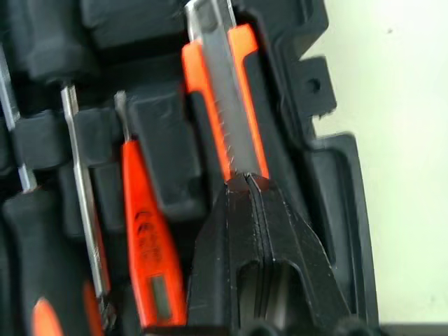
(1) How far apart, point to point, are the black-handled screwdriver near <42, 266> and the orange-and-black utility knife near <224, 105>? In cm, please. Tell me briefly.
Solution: 9.0 centimeters or so.
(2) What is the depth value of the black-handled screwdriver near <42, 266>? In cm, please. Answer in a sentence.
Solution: It's 10.1 centimeters away.
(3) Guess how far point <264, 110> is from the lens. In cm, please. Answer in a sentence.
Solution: The camera is 9.8 centimeters from point <264, 110>.
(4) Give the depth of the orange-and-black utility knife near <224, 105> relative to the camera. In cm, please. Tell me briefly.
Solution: Maybe 10.2 centimeters.
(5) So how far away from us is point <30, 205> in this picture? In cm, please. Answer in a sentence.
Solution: Point <30, 205> sits about 10.1 centimeters away.
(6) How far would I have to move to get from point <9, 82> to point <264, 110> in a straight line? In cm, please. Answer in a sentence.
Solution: It comes to 9.9 centimeters.
